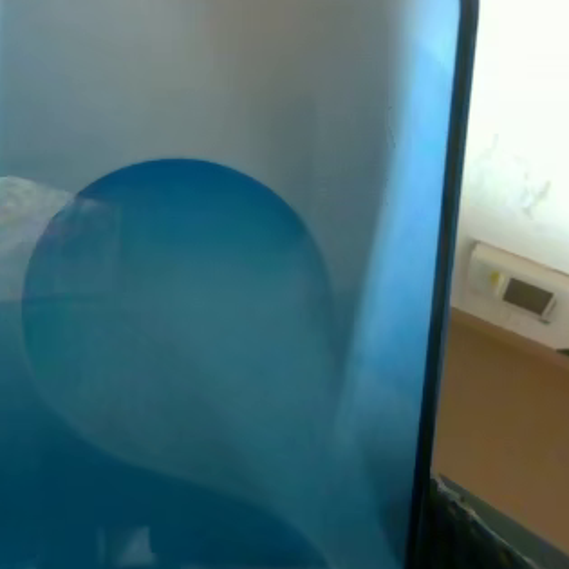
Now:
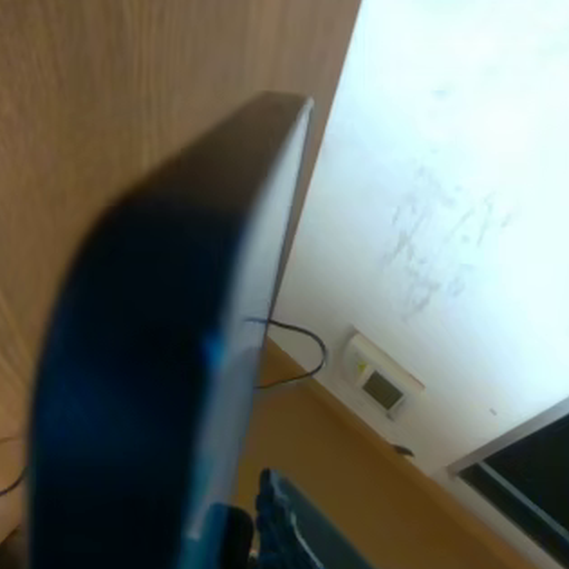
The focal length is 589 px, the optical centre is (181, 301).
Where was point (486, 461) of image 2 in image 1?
out of view
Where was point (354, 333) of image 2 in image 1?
[475, 244]
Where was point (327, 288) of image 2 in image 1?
hidden
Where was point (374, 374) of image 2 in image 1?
[512, 281]
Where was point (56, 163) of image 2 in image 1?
hidden
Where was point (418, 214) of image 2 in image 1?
[507, 91]
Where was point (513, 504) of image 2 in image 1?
out of view
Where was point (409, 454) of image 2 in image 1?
out of view
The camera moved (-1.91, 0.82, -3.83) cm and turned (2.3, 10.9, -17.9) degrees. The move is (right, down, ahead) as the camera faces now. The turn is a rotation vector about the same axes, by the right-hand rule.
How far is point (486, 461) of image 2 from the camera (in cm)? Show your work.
Same point in image 1: out of view, so can't triangulate
Estimated depth ≈ 81.1 cm
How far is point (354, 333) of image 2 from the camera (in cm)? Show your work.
Same point in image 1: (475, 244)
Lens distortion: small
Without the rotation = (475, 244) rotated by (-2.3, -10.9, 17.9) degrees = (347, 340)
Disparity in x = 347 - 354 = -7 px, too small to triangulate
Estimated depth ≈ 85.9 cm
